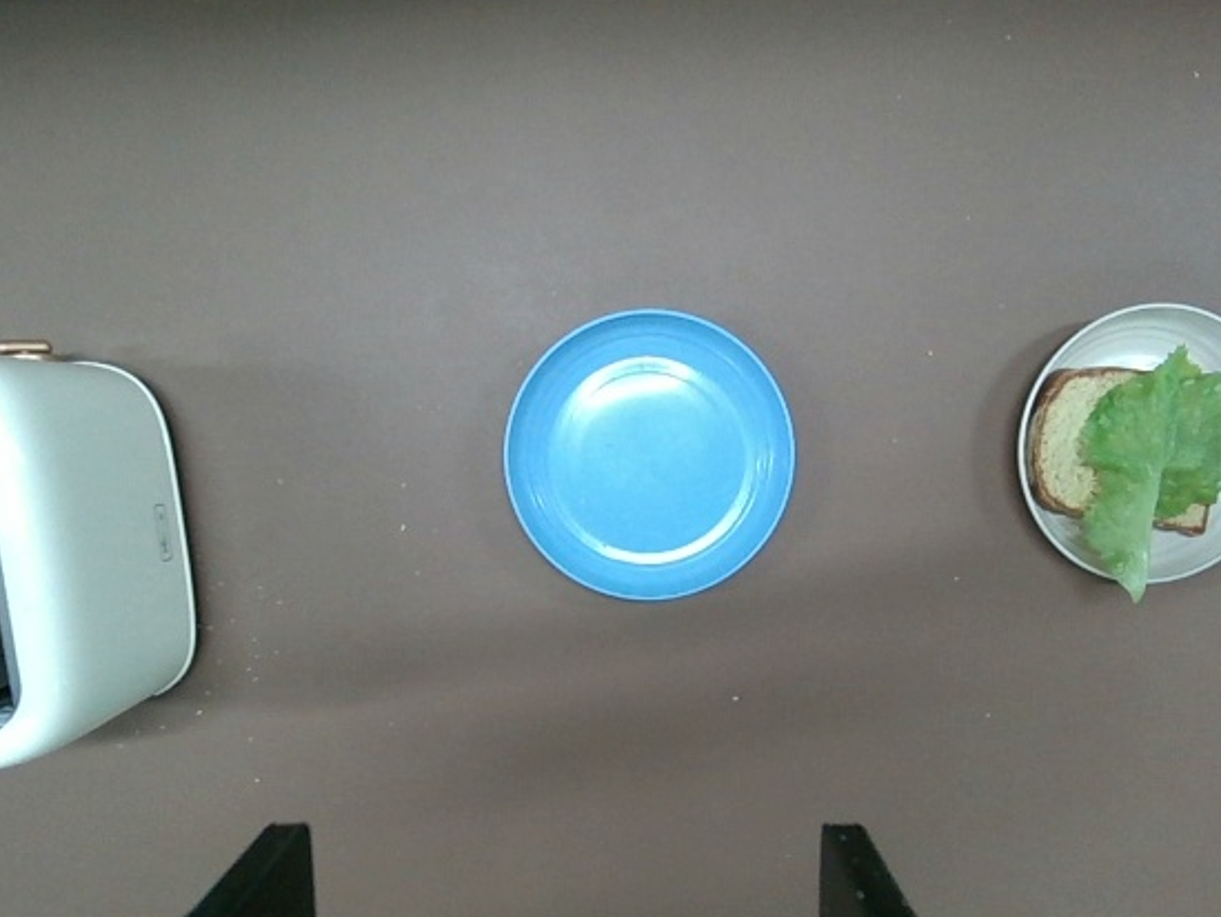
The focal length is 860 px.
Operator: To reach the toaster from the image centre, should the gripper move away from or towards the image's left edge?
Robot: towards
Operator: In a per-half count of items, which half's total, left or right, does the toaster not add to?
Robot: right
